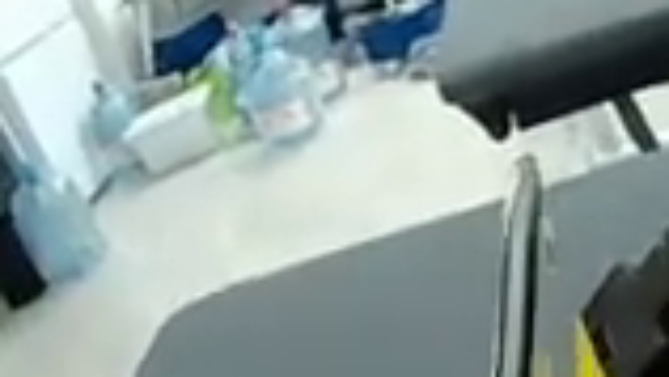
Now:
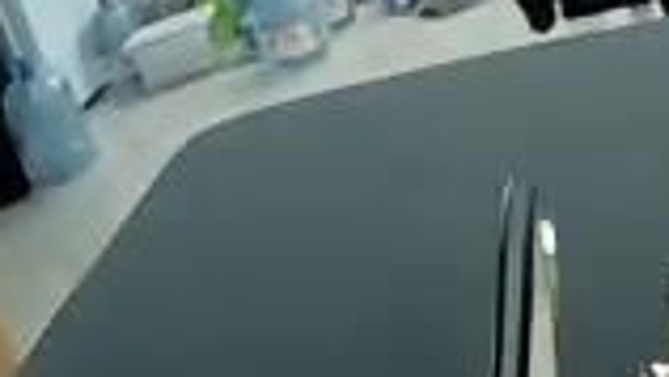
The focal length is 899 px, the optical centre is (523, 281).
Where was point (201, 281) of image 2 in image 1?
out of view
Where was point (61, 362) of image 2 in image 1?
out of view
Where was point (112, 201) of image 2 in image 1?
[127, 296]
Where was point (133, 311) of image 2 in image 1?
out of view
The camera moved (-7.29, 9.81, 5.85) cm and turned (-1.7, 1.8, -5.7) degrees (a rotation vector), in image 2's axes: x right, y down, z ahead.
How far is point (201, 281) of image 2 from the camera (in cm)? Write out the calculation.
In image 1: out of view, so can't triangulate
Depth by eye ≈ 48.8 cm
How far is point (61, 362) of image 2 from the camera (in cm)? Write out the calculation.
In image 1: out of view, so can't triangulate
Depth by eye ≈ 45.0 cm
